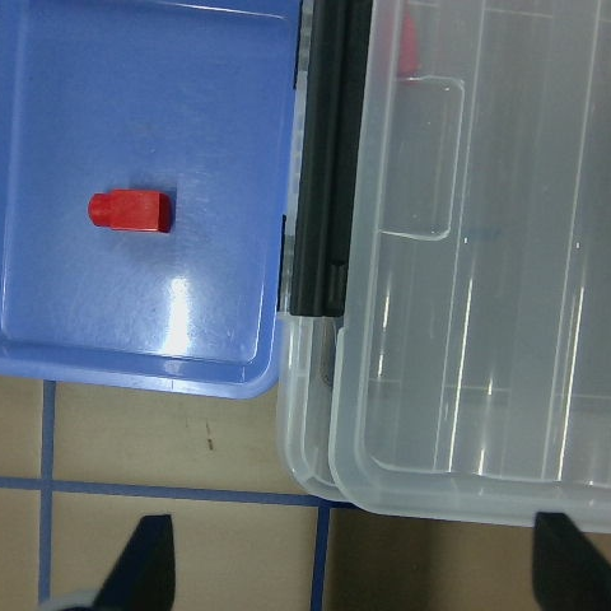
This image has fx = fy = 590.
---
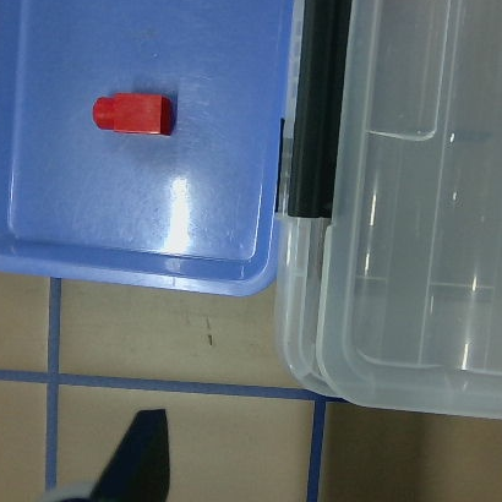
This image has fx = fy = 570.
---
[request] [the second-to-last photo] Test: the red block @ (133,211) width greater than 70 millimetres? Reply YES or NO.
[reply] NO
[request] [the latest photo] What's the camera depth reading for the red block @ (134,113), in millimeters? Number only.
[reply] 457
